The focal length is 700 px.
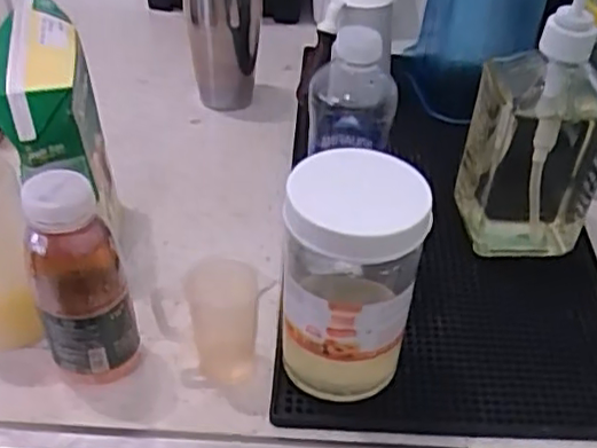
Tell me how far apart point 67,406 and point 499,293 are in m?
0.366

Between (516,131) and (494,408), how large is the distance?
22.1cm

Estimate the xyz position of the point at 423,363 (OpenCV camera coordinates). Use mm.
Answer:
(99, 111, 534)

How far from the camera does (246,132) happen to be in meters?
0.786

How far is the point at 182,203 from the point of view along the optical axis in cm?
68.2

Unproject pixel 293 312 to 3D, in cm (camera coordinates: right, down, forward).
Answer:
(-0.2, 6.1, 47.3)

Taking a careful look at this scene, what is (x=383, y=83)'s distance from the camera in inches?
19.43

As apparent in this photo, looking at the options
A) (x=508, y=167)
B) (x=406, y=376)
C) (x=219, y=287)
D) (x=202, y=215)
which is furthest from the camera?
(x=202, y=215)

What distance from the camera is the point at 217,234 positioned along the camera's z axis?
2.109ft

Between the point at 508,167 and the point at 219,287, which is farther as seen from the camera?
the point at 508,167

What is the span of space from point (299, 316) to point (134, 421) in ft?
0.469

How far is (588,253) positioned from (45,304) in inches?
18.11

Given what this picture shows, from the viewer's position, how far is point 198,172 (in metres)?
0.710

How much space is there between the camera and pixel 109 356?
498mm

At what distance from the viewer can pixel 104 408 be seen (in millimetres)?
504

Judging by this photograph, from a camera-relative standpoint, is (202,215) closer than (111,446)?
No

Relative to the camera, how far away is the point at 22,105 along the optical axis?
50.4 centimetres

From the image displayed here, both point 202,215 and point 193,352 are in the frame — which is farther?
point 202,215

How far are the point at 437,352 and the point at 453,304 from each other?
6.4cm

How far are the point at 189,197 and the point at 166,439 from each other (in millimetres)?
268

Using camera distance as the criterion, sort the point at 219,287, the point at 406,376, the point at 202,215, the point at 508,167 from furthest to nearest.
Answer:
the point at 202,215
the point at 508,167
the point at 406,376
the point at 219,287

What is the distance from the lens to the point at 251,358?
0.537 meters

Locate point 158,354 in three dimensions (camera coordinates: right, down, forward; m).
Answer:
(-0.107, 0.103, 0.544)
